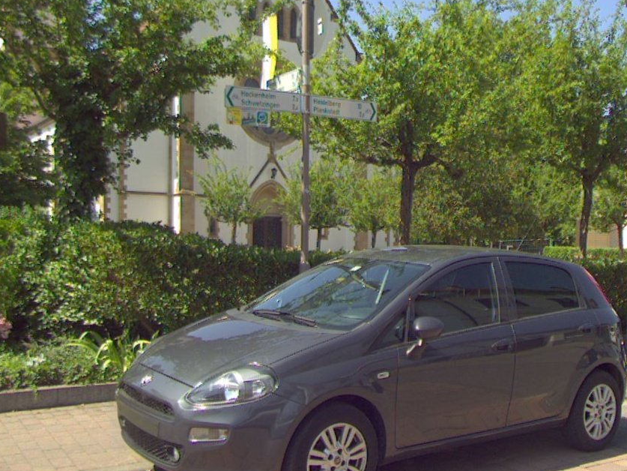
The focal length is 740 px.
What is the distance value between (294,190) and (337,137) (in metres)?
25.0

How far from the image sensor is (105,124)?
7337 mm

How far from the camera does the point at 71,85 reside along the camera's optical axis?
24.3 feet

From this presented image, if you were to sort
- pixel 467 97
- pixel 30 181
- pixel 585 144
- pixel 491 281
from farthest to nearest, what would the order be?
pixel 30 181
pixel 585 144
pixel 467 97
pixel 491 281

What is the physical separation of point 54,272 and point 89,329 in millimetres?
677

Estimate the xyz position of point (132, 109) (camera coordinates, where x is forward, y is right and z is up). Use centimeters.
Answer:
(742, -179, 120)

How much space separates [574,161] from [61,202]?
7.71 m

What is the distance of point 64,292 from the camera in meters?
7.02

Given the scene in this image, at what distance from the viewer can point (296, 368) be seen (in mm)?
4062

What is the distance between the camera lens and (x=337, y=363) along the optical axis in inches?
165

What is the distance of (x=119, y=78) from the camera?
6803mm

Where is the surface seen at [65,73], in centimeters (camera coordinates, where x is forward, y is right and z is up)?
(747, -245, 154)

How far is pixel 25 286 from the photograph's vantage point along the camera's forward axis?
772cm

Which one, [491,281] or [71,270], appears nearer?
[491,281]

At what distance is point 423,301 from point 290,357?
2.13 meters

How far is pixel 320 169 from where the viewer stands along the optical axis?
108 feet

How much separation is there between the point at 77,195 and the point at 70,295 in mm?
1025

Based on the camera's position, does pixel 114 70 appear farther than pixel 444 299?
Yes

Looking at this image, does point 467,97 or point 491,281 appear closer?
point 491,281

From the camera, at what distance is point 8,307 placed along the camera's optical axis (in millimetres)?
7696

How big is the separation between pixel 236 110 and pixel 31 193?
35372 millimetres

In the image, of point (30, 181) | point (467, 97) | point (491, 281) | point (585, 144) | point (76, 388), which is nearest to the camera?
point (491, 281)

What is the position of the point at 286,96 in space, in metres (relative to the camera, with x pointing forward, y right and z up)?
(7.41, -0.26, 1.33)
